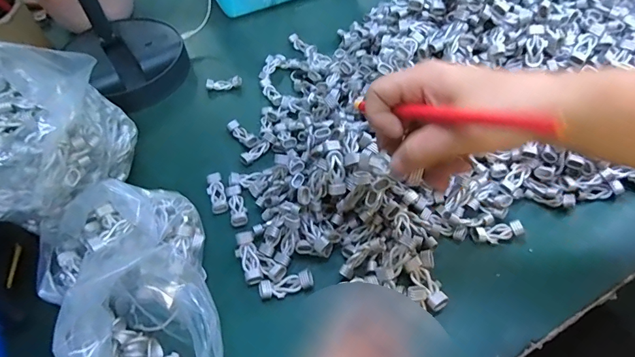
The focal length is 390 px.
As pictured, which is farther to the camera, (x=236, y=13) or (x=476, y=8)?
(x=236, y=13)

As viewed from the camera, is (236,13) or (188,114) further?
(236,13)

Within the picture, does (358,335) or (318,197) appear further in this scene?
(318,197)

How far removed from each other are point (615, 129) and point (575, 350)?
1.128 ft

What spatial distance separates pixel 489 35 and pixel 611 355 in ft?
1.26

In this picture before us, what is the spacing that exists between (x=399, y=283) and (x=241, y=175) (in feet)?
0.62

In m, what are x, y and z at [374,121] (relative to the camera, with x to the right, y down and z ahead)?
(0.039, -0.038, 0.265)

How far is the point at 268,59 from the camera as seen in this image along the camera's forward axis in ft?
1.67

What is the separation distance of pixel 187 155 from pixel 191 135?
0.101 feet

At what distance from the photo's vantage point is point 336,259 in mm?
347

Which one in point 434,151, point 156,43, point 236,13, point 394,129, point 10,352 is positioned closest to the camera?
point 434,151

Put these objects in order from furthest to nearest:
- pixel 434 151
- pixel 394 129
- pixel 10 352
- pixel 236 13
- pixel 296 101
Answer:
1. pixel 236 13
2. pixel 296 101
3. pixel 10 352
4. pixel 394 129
5. pixel 434 151

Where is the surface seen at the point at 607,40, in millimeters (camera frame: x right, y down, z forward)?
(281, -133, 376)

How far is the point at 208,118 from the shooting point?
1.547ft

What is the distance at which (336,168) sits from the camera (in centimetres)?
33.4

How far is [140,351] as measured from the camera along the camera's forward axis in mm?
297

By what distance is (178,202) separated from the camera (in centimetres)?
34.6

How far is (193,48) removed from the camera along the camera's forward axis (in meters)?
0.55

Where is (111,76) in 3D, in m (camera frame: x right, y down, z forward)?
(-0.256, -0.126, 0.484)

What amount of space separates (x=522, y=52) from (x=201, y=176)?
34.3 cm

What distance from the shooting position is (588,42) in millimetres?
376

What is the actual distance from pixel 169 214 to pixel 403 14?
11.72 inches

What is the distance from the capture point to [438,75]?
242 millimetres
